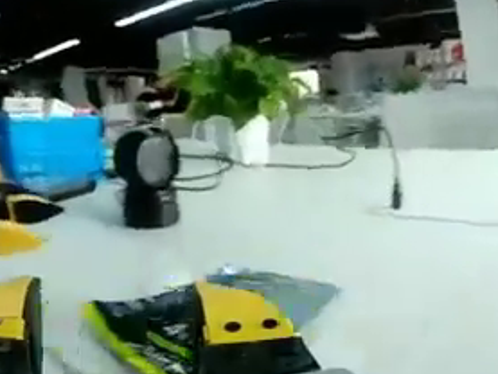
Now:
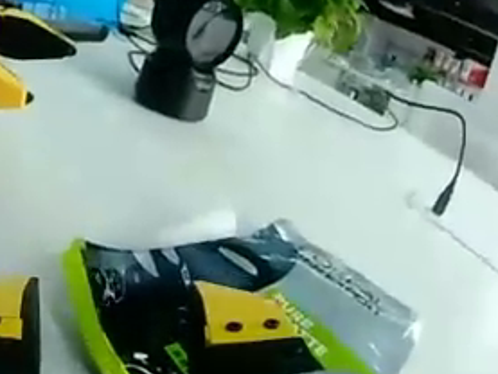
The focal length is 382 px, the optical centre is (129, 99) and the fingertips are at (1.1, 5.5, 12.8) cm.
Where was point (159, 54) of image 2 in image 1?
[130, 188]
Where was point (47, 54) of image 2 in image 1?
[50, 215]
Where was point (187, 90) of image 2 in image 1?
[159, 205]
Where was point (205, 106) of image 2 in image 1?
[176, 211]
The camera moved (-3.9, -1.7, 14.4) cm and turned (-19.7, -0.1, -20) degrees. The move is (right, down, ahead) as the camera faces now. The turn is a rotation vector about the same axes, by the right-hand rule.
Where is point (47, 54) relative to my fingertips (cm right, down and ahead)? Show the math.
Same point in image 1: (50, 215)
Lens distortion: small
Corrected for the turn = (50, 215) rotated by (19.7, 0.1, 20) degrees = (42, 50)
Disparity in x = 42 − 47 = -5 px, too small to triangulate
Depth by eye ≈ 21.7 cm
Right of the camera = (x − centre x) × depth ÷ focal length = (47 − 129) × 21.7 ÷ 382 = -4.7 cm
Down from the camera = (y − centre y) × depth ÷ focal length = (54 − 99) × 21.7 ÷ 382 = -2.6 cm
From the fingertips = (right, down, depth) − fingertips = (-4.7, -2.6, 21.7) − (1.1, 5.5, 12.8) = (-5.8, -8.1, 8.9) cm
If I closed now, would that point be between the fingertips? no
